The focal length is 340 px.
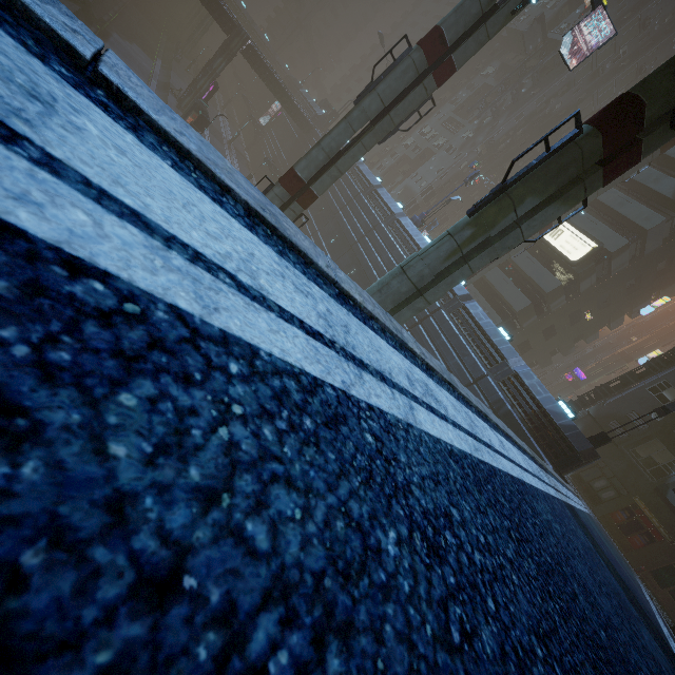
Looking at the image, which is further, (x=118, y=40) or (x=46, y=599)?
(x=118, y=40)

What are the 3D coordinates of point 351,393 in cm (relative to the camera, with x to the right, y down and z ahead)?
(5, 19, 116)

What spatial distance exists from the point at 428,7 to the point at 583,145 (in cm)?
9156

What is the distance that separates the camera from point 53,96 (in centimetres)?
77

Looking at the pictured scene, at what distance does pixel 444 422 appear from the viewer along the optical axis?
207cm

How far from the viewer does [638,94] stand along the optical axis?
8.62 meters

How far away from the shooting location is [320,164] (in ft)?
59.1

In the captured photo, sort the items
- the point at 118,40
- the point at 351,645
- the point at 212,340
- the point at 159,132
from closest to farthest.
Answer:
the point at 351,645 < the point at 212,340 < the point at 159,132 < the point at 118,40

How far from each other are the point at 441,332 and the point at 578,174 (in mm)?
14565

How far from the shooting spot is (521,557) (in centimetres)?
168

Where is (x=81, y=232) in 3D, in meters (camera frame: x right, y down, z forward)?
(-0.45, -0.19, 0.60)

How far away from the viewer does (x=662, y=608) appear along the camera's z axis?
829 inches

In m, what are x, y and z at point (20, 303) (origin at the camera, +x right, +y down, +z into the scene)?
(-0.41, -0.04, 0.44)

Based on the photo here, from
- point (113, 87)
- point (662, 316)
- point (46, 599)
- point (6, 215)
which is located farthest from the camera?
point (662, 316)

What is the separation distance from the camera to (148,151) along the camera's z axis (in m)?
1.06

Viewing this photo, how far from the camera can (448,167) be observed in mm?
49656

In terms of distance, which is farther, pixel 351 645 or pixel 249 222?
pixel 249 222

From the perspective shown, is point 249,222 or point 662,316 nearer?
point 249,222

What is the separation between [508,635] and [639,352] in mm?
75110

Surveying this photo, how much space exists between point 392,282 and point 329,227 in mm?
27660

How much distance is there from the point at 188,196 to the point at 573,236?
3910 centimetres

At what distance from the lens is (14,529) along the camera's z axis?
31cm

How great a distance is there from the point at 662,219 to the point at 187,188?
4042 centimetres
